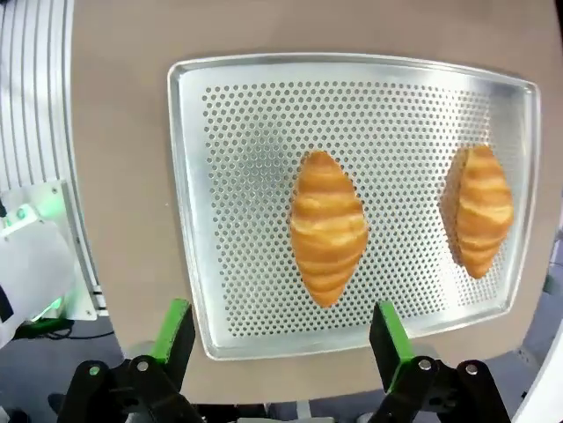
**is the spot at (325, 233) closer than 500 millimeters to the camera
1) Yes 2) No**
1) Yes

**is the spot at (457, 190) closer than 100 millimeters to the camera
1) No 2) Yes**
1) No

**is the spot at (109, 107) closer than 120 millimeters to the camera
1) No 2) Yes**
1) No

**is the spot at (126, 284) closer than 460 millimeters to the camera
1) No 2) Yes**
2) Yes

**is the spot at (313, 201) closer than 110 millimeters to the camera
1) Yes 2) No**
2) No

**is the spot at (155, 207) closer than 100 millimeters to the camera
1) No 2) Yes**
1) No

